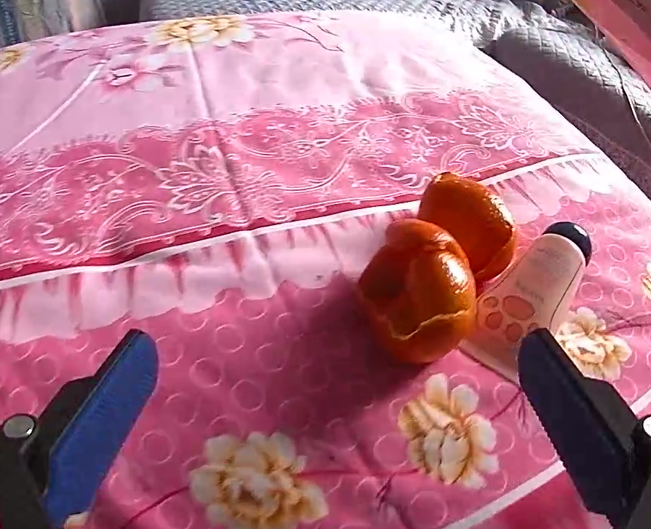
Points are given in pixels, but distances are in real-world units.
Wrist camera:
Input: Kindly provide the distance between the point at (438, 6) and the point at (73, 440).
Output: About 1.350 metres.
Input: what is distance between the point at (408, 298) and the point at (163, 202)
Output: About 0.163 metres.
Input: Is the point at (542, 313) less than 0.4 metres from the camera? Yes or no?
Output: Yes.
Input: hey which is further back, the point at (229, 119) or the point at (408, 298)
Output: The point at (229, 119).
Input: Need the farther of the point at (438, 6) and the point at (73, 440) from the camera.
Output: The point at (438, 6).
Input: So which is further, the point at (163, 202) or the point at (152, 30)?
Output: The point at (152, 30).
